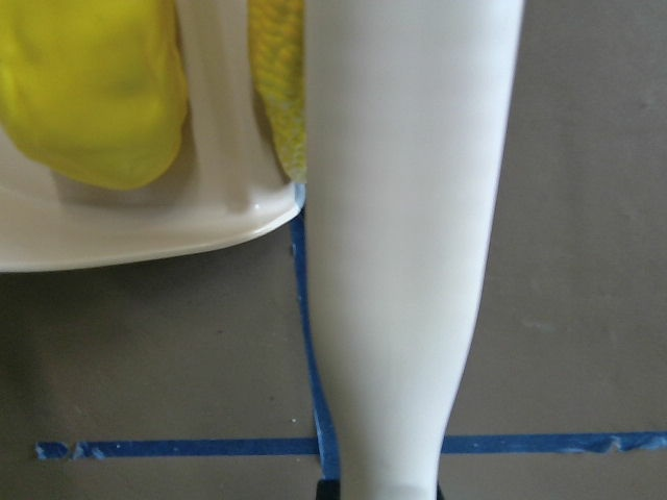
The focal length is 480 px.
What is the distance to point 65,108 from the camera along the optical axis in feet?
0.453

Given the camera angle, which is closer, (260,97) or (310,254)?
(310,254)

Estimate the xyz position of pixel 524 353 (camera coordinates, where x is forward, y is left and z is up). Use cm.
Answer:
(20.7, -8.2, -4.5)

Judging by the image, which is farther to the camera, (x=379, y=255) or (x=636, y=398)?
(x=636, y=398)

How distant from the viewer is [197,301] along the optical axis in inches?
8.62

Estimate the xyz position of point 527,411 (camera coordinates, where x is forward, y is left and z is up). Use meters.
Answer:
(0.215, -0.086, -0.073)

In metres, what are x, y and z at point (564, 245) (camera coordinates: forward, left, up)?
(0.192, -0.091, 0.001)

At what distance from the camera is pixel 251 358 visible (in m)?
0.224

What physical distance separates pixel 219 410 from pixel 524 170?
0.176 metres

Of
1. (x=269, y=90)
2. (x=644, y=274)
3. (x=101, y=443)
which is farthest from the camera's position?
(x=101, y=443)

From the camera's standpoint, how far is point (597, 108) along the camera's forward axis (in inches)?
6.91

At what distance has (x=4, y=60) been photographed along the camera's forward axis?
0.131m

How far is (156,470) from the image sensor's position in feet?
0.823

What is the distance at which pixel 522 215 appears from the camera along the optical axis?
190 mm

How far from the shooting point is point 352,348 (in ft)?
0.349

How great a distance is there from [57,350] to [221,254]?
4.01 inches

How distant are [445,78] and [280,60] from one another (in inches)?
1.91

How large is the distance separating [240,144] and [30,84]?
0.074 metres

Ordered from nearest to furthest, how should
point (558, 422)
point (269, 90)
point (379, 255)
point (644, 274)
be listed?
point (379, 255) → point (269, 90) → point (644, 274) → point (558, 422)

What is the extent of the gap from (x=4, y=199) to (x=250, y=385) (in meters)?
0.136

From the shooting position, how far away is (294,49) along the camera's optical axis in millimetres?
118

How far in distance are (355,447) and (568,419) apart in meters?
0.146
